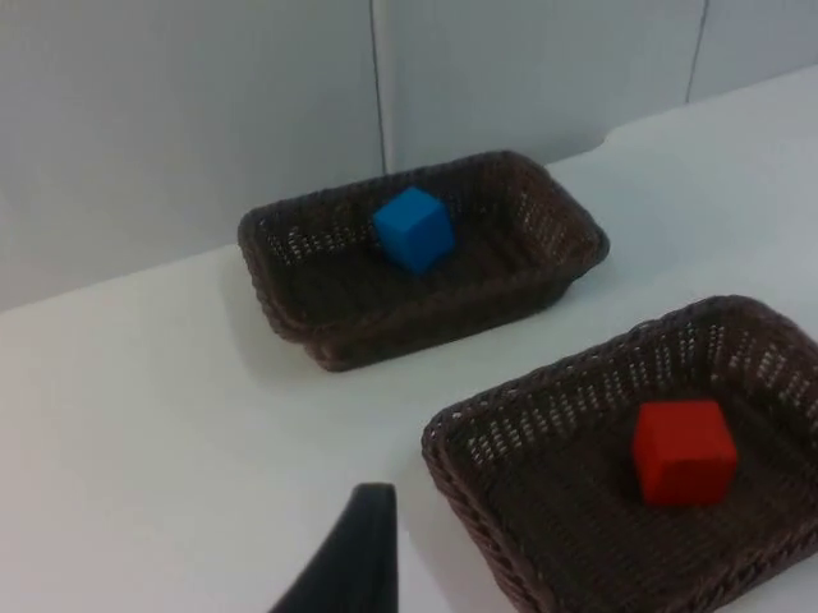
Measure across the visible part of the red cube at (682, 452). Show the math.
Physical size ≈ 6.9 cm
Opposite edges: (633, 452), (736, 452)
Apparent size = 736 - 633 = 103 px
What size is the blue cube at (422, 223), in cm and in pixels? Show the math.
Physical size ≈ 6.7 cm
Opposite edges: (386, 252), (444, 207)
Apparent size = √((444 - 386)² + (252 - 207)²) = 73 px
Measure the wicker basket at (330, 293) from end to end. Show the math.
Physical size ≈ 29.4 cm
Opposite edges: (260, 300), (584, 211)
Apparent size = √((584 - 260)² + (300 - 211)²) = 336 px
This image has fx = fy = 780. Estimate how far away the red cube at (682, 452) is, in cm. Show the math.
Distance = focal length × physical size / apparent size = 780 × 6.9 / 103 = 52.3 cm
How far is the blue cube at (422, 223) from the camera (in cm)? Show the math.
Distance = focal length × physical size / apparent size = 780 × 6.7 / 73 = 71.6 cm
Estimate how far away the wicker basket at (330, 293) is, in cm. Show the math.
Distance = focal length × physical size / apparent size = 780 × 29.4 / 336 = 68.2 cm
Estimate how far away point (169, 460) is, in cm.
59.5
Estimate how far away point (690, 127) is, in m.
0.933
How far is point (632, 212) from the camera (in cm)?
81.2
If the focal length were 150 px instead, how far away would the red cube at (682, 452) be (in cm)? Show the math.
Distance = focal length × physical size / apparent size = 150 × 6.9 / 103 = 10.0 cm
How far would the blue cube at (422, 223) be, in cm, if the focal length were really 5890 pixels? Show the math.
Distance = focal length × physical size / apparent size = 5890 × 6.7 / 73 = 540.6 cm
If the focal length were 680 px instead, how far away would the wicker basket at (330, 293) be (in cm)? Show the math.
Distance = focal length × physical size / apparent size = 680 × 29.4 / 336 = 59.5 cm
